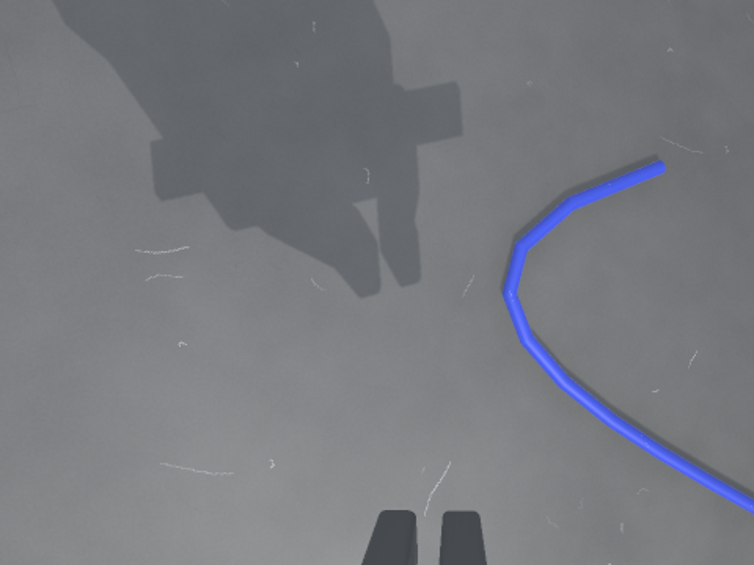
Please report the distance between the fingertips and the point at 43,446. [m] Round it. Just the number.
0.12
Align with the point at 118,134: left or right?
left
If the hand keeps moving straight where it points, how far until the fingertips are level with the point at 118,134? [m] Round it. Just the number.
0.08
